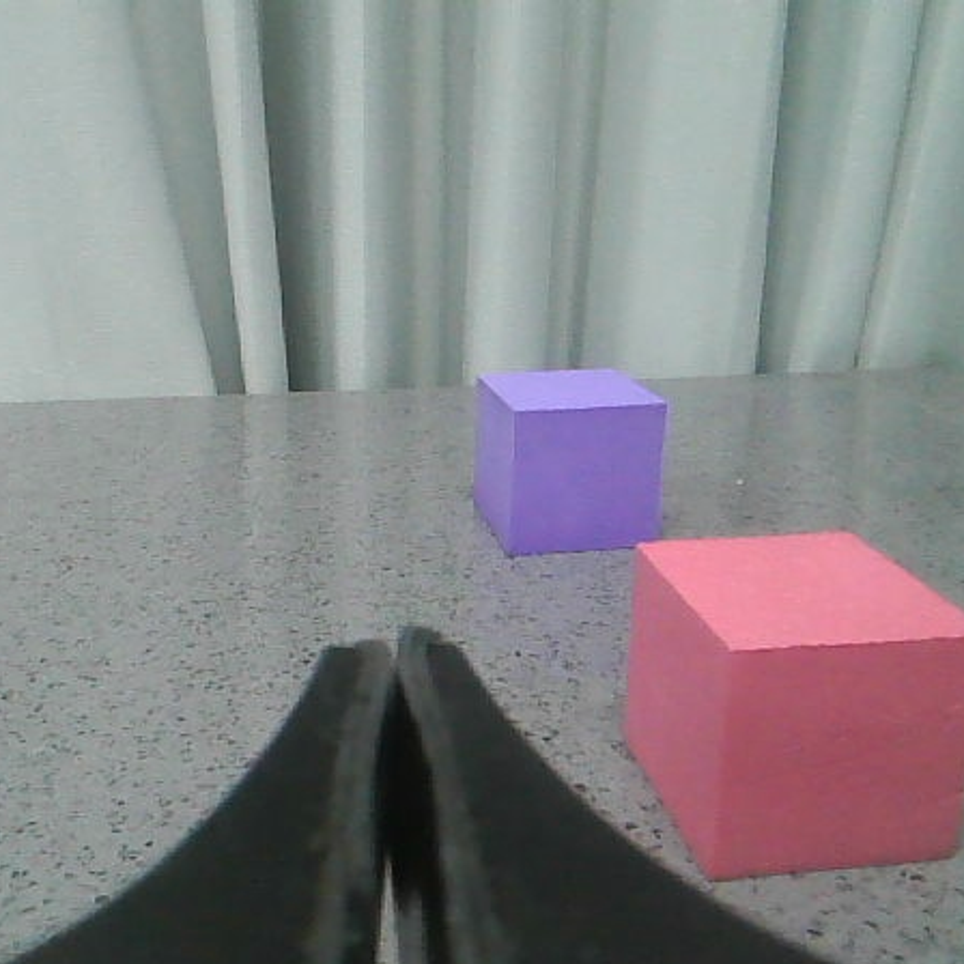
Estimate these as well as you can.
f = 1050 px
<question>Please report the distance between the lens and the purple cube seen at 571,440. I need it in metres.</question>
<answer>0.400 metres</answer>
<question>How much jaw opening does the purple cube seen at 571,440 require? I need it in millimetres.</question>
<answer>78 millimetres</answer>
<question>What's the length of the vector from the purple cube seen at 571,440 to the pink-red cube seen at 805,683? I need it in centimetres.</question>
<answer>18.4 centimetres</answer>
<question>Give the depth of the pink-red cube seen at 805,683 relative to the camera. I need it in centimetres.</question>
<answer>22.6 centimetres</answer>
